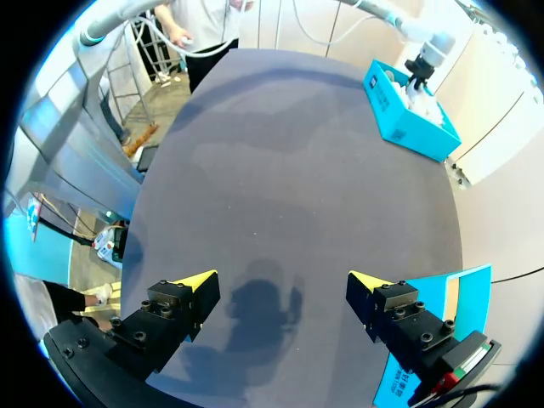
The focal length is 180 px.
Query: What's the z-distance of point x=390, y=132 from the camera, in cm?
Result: 43.0
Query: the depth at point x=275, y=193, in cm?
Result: 37.0
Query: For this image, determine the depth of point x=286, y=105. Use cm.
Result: 46.9
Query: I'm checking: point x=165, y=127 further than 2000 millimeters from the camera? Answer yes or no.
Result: No
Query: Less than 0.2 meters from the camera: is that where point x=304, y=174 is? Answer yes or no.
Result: No
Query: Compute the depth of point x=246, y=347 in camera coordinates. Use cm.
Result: 26.1
